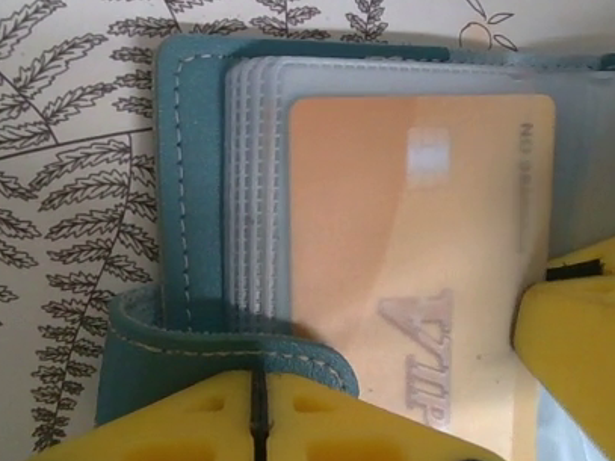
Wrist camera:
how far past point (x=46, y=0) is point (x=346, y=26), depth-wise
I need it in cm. 2.5
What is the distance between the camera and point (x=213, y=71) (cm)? 9.2
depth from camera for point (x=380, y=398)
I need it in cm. 10.9
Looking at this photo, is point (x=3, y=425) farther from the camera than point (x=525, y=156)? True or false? false
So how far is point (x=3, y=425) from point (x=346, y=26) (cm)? 9.0
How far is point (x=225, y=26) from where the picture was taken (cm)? 9.8
